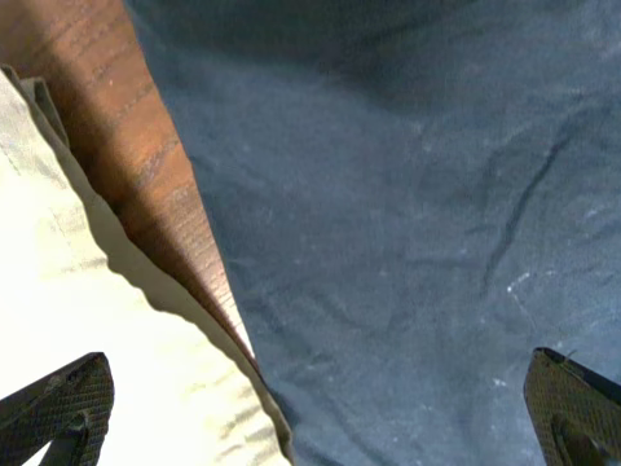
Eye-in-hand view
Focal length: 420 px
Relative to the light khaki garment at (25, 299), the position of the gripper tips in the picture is lower.
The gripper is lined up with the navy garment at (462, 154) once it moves 59 mm to the right and 29 mm up.
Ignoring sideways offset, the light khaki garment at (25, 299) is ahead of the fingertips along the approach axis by 107 mm.
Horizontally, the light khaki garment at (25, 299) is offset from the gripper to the left.
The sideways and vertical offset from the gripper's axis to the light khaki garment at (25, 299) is 150 mm to the left and 49 mm down.
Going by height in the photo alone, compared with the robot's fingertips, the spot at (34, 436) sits lower.
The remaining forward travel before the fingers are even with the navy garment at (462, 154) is 96 mm.
